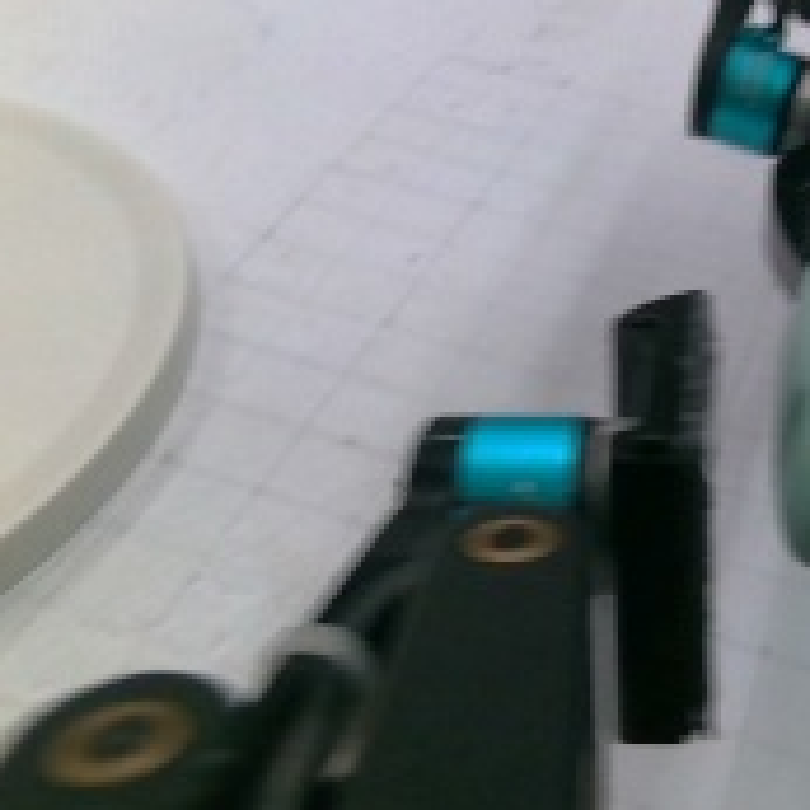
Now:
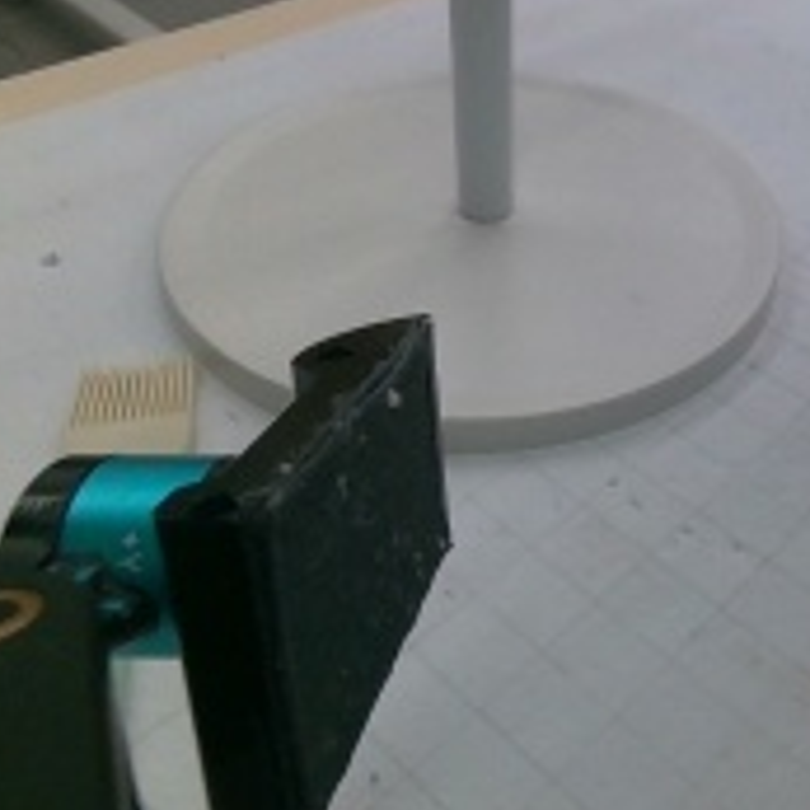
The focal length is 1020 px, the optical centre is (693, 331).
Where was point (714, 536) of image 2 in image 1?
hidden
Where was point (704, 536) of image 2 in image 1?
hidden
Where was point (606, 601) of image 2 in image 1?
out of view
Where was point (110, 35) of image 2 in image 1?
out of view
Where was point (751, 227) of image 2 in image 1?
[145, 253]
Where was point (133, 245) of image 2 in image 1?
out of view
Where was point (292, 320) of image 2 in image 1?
out of view
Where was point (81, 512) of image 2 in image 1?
on the gripper
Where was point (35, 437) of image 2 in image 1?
out of view
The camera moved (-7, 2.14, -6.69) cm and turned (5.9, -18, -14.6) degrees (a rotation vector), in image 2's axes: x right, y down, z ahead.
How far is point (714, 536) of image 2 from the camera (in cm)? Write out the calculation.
In image 1: hidden, so can't triangulate
Depth by eye ≈ 27.0 cm
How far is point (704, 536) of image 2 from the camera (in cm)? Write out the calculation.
In image 1: hidden, so can't triangulate
Depth by eye ≈ 27.0 cm
